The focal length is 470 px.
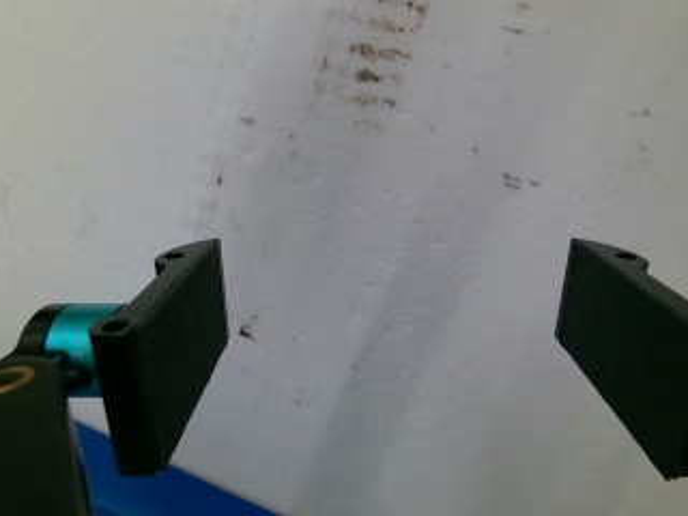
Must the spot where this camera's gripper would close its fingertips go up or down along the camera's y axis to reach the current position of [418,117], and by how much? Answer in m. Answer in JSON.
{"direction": "up", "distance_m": 0.070}

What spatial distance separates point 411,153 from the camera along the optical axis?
0.690 ft

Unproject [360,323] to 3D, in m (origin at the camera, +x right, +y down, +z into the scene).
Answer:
(0.008, 0.031, 0.219)

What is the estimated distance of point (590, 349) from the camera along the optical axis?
0.099 metres

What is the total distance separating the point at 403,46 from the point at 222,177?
10.4 cm

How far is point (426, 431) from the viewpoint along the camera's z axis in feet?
0.711

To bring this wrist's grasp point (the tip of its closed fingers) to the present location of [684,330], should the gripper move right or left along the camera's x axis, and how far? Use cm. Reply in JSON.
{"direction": "right", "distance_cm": 4.1}

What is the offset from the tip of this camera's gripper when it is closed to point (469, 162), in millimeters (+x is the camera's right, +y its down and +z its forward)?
(44, -49, 94)

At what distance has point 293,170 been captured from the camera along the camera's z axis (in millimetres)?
221

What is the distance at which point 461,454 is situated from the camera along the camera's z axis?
0.215m

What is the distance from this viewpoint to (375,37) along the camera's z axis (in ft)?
0.690

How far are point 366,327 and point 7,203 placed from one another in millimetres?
204

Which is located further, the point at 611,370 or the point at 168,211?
the point at 168,211

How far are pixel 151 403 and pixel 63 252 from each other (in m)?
0.210

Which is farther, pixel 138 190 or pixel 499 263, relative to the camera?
pixel 138 190

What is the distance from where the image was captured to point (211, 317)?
0.105 meters

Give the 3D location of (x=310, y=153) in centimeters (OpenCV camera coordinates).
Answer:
(-1.6, -4.9, 21.9)

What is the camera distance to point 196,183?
0.755ft

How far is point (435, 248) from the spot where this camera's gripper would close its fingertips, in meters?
0.104

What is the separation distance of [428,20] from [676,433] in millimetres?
189

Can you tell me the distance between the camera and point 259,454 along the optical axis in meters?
0.233

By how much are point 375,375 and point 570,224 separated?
111 millimetres

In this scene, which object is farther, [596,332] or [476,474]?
[476,474]

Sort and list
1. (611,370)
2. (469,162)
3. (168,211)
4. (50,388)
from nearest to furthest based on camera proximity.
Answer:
(50,388) → (611,370) → (469,162) → (168,211)

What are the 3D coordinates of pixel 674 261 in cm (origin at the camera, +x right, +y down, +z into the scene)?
(14.0, 0.1, 19.4)

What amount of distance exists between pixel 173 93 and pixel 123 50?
0.035 m

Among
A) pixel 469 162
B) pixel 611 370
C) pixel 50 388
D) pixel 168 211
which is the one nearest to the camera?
pixel 50 388
